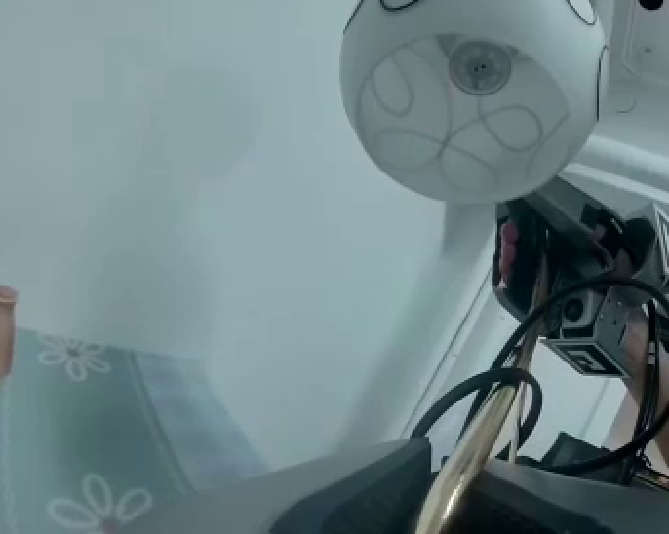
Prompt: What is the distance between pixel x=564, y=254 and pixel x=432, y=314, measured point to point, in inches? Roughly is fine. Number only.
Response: 60

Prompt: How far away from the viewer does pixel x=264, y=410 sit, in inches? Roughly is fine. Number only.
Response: 42

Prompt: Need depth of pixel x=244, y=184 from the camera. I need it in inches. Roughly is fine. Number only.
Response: 30

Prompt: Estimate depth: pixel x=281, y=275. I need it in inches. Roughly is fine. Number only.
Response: 37

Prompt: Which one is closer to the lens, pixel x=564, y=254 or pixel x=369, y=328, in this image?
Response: pixel x=564, y=254

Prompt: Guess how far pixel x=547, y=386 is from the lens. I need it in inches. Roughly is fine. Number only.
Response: 44

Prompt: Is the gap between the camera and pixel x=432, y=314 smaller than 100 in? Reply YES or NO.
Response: YES

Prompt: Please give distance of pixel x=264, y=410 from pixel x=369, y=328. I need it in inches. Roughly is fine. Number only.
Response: 24

